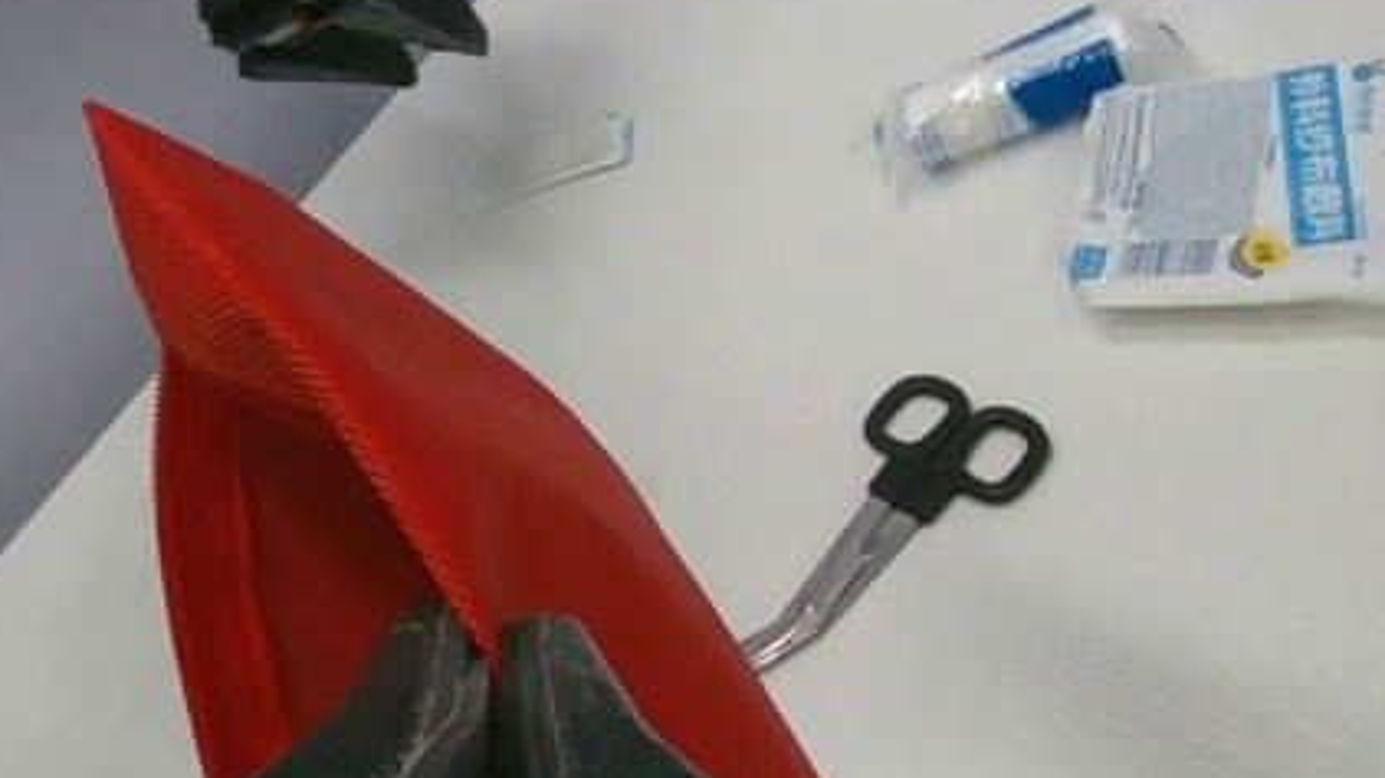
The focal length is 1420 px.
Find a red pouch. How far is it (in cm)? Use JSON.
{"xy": [388, 441], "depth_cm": 15.5}
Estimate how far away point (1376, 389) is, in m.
0.400
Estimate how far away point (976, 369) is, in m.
0.473
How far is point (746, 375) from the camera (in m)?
0.522
